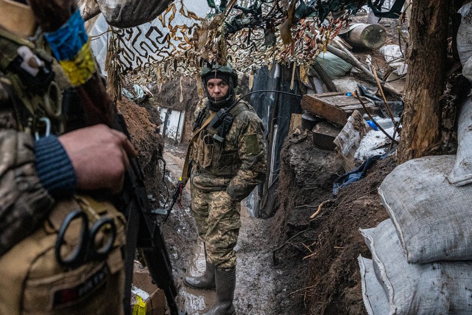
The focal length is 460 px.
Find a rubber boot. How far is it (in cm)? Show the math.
Position in the image: (203, 277)
Opposite edges: (196, 288), (206, 245)
Size in pixels = √((206 − 196)² + (288 − 245)²) = 44 px
Actual size ≈ 26.0 cm
Distance = focal length × actual size / size in pixels = 460 × 26.0 / 44 = 271.8 cm
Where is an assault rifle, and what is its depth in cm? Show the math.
Position in the image: (218, 137)
Opposite edges: (163, 222), (258, 89)
Size in pixels = √((258 − 163)² + (222 − 89)²) = 163 px
Actual size ≈ 91.7 cm
Distance = focal length × actual size / size in pixels = 460 × 91.7 / 163 = 258.8 cm
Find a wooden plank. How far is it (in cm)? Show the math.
Position in the image: (334, 106)
Opposite edges: (302, 103), (376, 110)
Size in pixels = √((376 − 302)² + (110 − 103)²) = 74 px
Actual size ≈ 55.1 cm
Distance = focal length × actual size / size in pixels = 460 × 55.1 / 74 = 342.5 cm
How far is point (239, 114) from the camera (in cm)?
259.5
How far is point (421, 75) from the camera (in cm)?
148.5
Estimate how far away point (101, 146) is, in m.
0.896
